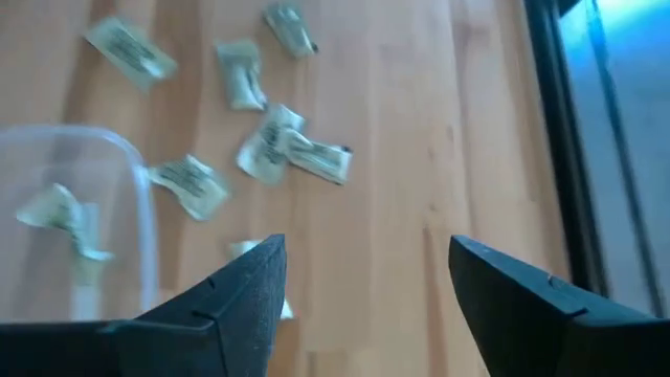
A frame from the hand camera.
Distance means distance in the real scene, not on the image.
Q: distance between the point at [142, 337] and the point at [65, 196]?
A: I'd say 8.6 in.
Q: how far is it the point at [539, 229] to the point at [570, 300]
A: Looks like 10.7 in.
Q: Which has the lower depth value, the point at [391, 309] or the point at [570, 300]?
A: The point at [570, 300], it seems.
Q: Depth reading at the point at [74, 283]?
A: It's roughly 8.1 in from the lens.
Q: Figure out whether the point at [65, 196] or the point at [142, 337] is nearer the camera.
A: Pretty sure it's the point at [142, 337].
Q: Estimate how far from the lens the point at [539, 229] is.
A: The depth is 11.9 in.
